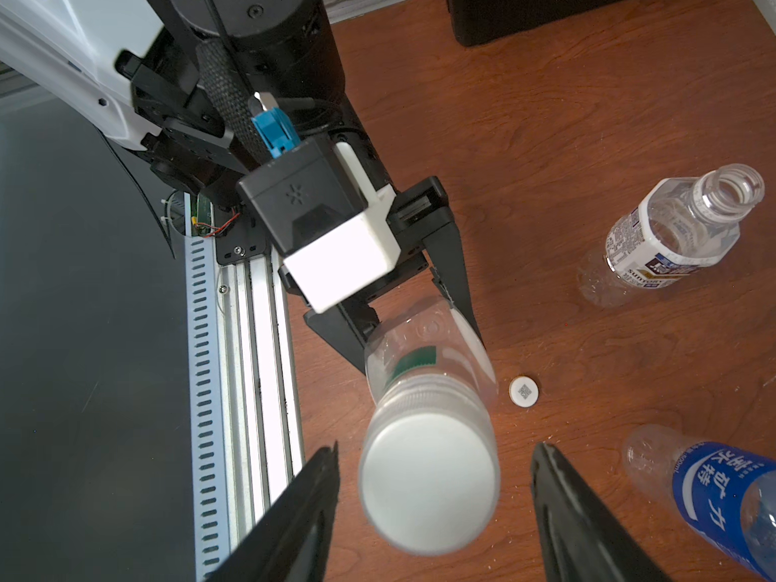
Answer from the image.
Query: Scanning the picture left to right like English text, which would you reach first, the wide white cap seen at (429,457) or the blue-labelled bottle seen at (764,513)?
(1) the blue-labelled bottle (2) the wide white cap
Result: (2)
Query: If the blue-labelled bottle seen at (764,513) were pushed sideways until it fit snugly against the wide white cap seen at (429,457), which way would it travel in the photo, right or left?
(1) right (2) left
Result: (2)
